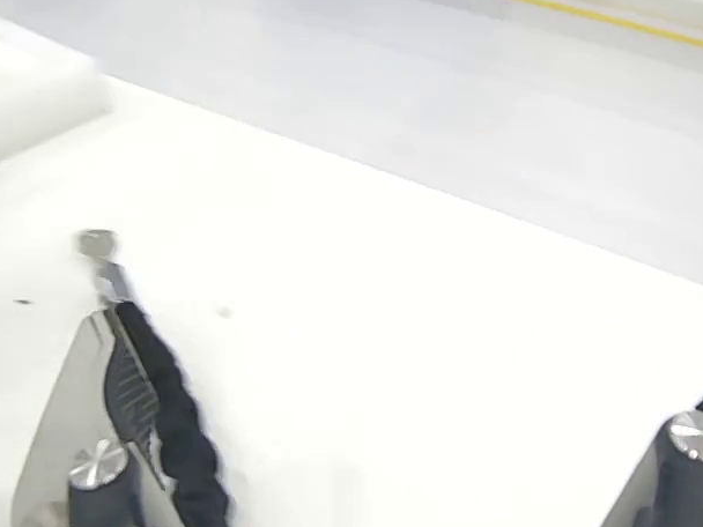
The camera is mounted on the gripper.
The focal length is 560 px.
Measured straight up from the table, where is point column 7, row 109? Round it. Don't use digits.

Three centimetres

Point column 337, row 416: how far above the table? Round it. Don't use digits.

Zero centimetres

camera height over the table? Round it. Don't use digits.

Twenty-five centimetres

